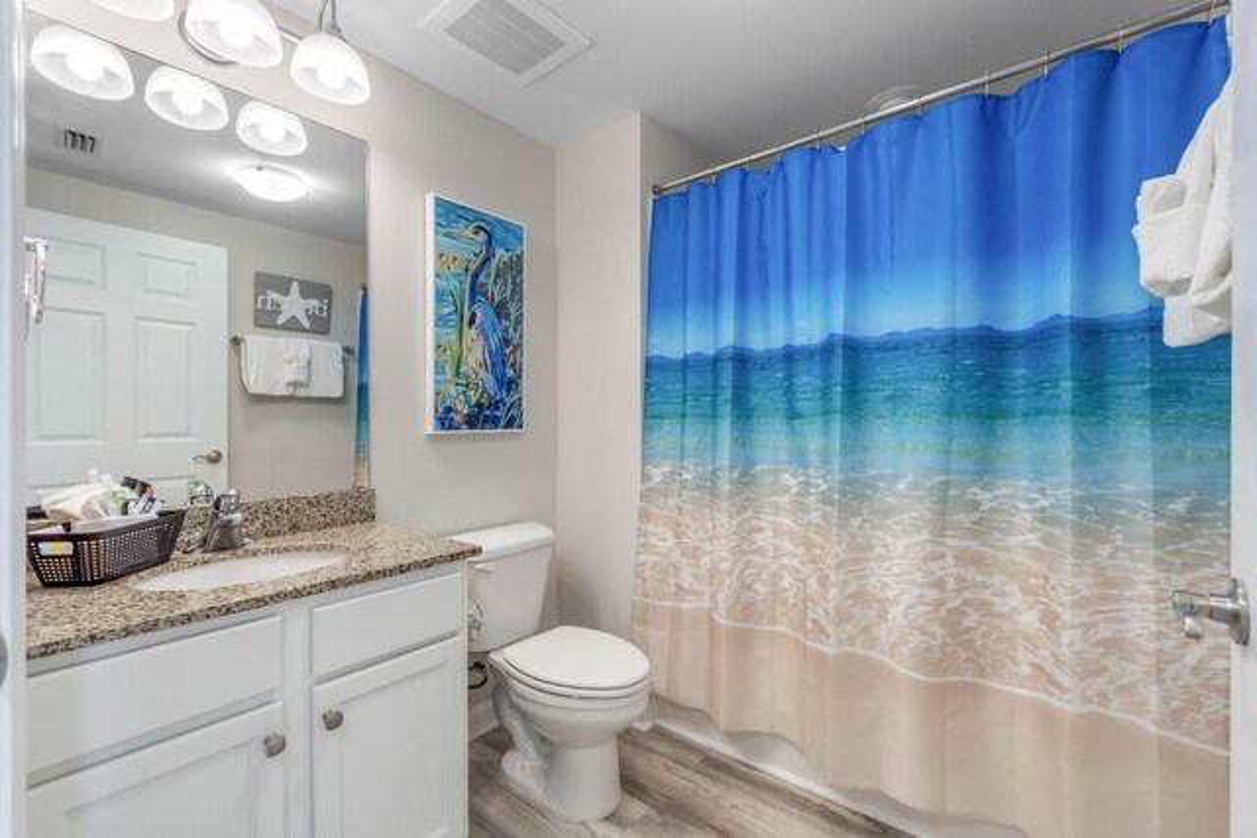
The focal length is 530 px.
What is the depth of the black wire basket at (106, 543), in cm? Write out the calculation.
Edges: (27, 557), (180, 534)
True span ≈ 30.4 cm
Span in pixels = √((180 − 27)² + (557 − 534)²) = 155 px
Distance = focal length × true span / span in pixels = 530 × 30.4 / 155 = 103.9 cm
